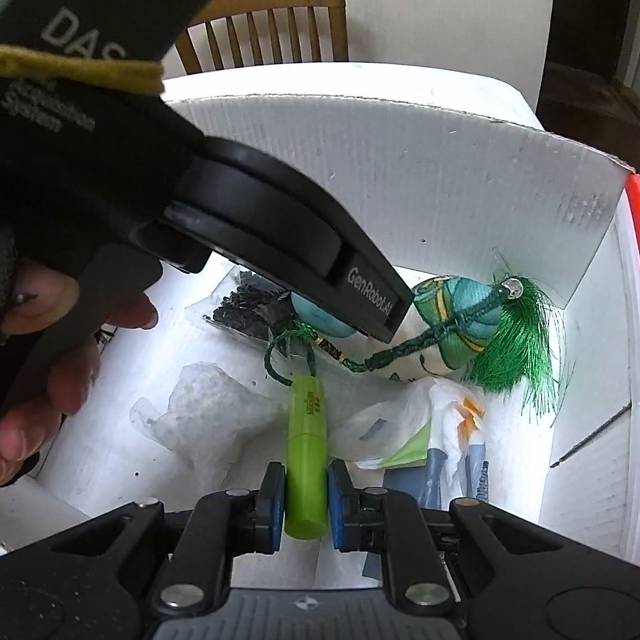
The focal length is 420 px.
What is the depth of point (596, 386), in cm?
14.0
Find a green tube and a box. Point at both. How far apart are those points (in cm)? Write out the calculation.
Green tube: pixel (307, 439), depth ≈ 14.0 cm
Box: pixel (441, 162), depth ≈ 17.0 cm
Offset in the image plane ≈ 13.6 cm
Depth offset = 17.0 - 14.0 = 3.0 cm
Distance = √(offset in the image plane² + depth offset²) = √(13.6² + 3.0²) = 13.9 cm
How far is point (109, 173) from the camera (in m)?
0.060
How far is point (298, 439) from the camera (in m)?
0.141
